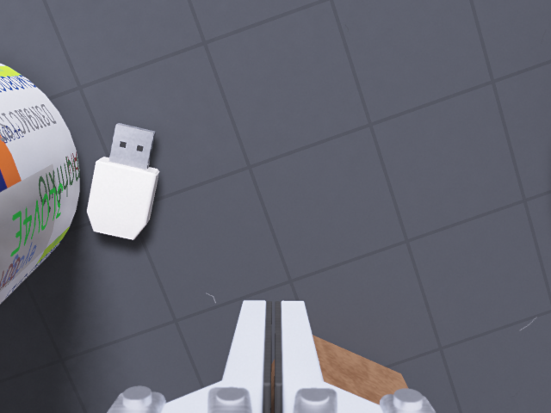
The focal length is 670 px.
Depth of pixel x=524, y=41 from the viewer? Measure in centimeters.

around 21.1 centimetres

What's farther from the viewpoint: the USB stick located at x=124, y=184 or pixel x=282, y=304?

the USB stick located at x=124, y=184

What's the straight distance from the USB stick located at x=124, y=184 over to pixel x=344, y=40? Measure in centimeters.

around 8.2 centimetres

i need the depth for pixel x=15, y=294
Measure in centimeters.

around 22.1 centimetres

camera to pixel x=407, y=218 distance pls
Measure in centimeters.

around 22.2 centimetres

